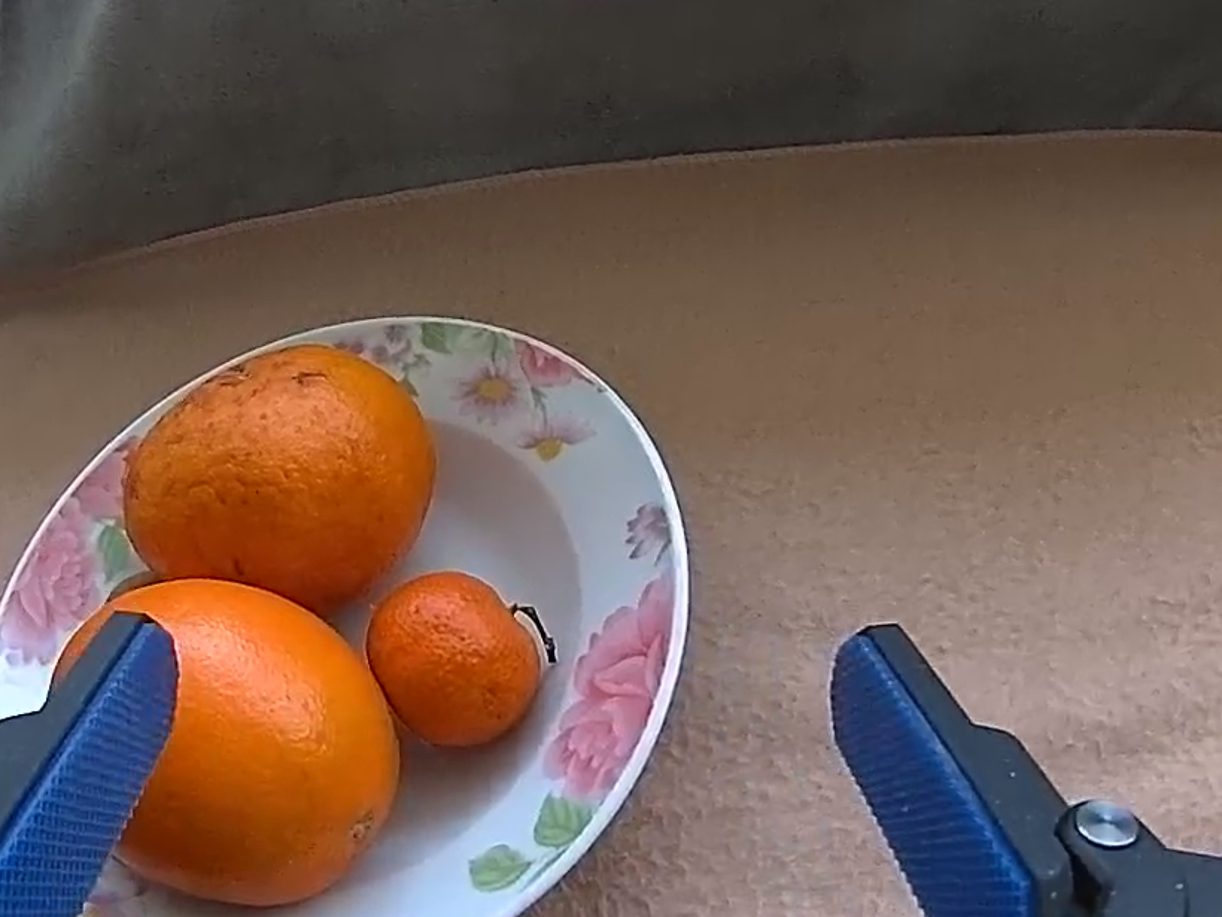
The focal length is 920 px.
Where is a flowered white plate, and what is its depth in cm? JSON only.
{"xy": [628, 485], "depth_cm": 19.8}
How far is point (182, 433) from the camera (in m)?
0.196
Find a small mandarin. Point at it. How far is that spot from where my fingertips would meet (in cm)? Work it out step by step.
Where the fingertips would meet: at (503, 634), depth: about 12.9 cm
Small mandarin: at (456, 656), depth: about 17.2 cm
Forward = object depth - fingertip depth = 17.2 - 12.9 = 4.3 cm
Right of the fingertips: about -0.9 cm
Down from the fingertips: about 1.7 cm
Distance = sqrt(forward^2 + right^2 + down^2) = sqrt(4.3^2 + (-0.9)^2 + 1.7^2) = 4.7 cm
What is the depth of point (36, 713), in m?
0.086
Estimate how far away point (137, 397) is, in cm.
31.7
